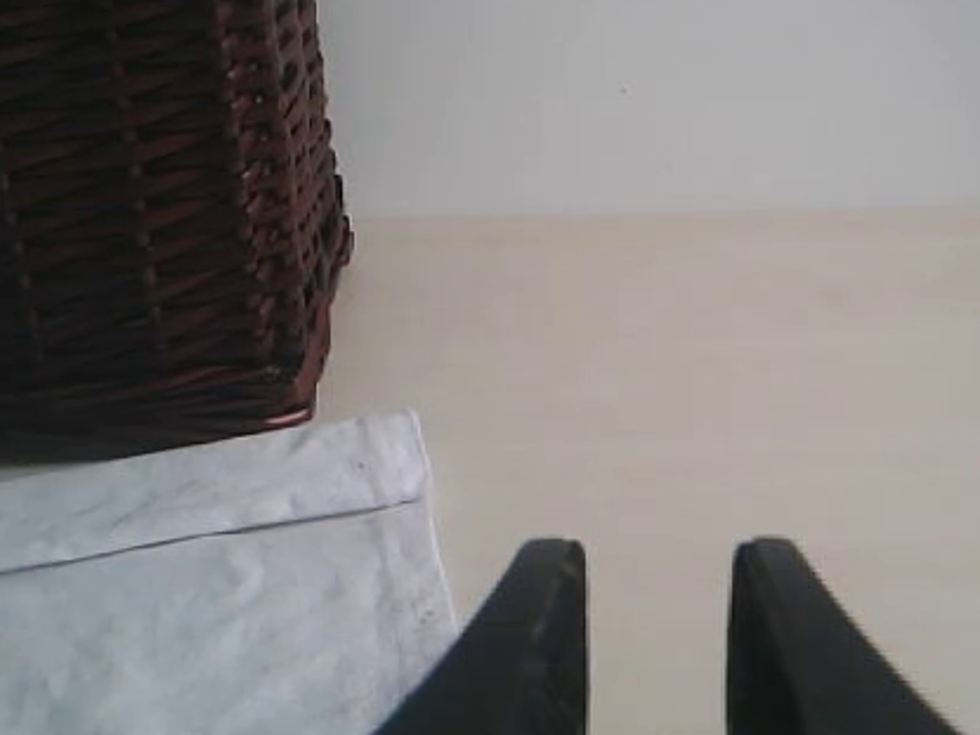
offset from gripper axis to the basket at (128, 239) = left 189 millimetres, then down 59 millimetres
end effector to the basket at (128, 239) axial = 313 millimetres
